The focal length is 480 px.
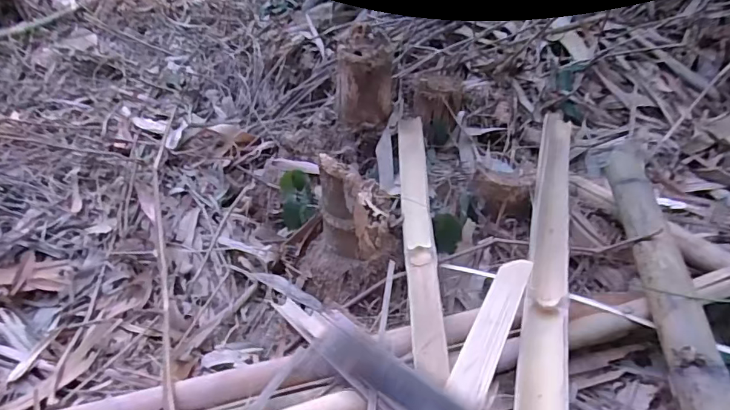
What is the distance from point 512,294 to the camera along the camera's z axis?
0.351 metres

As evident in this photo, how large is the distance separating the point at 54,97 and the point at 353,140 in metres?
1.066

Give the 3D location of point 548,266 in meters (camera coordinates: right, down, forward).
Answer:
(0.318, 0.106, 0.831)

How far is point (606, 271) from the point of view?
87.6cm

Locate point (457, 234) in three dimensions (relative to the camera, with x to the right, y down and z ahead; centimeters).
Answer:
(17.0, 5.5, 88.1)

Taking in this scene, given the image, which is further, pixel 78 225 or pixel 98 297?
pixel 78 225

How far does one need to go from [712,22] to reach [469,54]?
23.49 inches

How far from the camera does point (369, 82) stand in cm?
100.1

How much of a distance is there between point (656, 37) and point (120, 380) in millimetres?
1433

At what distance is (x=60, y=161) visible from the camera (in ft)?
4.020

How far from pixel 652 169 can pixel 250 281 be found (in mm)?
862

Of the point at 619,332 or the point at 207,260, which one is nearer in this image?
the point at 619,332

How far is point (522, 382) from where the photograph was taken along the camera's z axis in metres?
0.632

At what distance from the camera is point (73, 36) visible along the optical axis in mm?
1830

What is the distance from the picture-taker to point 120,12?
213.5 centimetres

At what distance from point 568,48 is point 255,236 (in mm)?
899

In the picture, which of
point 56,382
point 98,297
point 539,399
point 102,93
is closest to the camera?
point 539,399

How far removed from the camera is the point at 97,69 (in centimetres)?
166.9

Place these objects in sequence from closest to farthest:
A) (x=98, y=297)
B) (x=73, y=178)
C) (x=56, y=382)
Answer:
(x=56, y=382)
(x=98, y=297)
(x=73, y=178)

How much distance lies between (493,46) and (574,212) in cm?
55.0

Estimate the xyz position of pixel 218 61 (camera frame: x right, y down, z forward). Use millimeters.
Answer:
(-499, -490, 1639)

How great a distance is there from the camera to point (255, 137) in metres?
1.273
